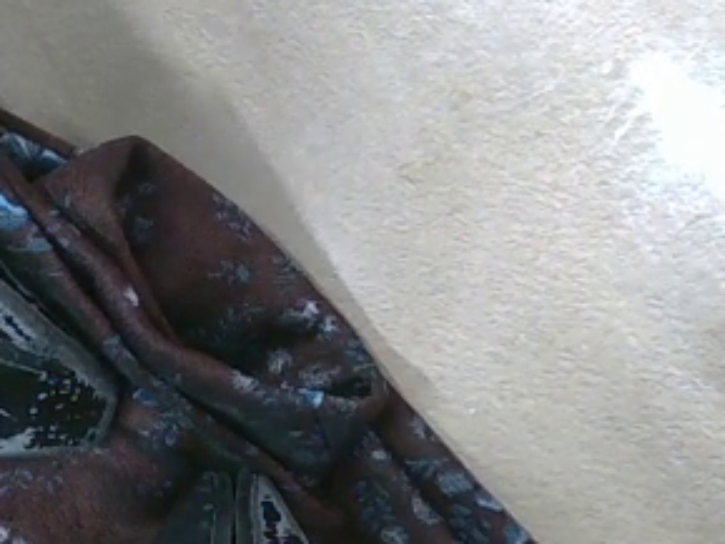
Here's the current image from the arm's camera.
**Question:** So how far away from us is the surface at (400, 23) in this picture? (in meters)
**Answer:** 0.150 m

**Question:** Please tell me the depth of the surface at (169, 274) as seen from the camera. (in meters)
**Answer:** 0.140 m

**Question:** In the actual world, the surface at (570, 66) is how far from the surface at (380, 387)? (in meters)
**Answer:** 0.053 m

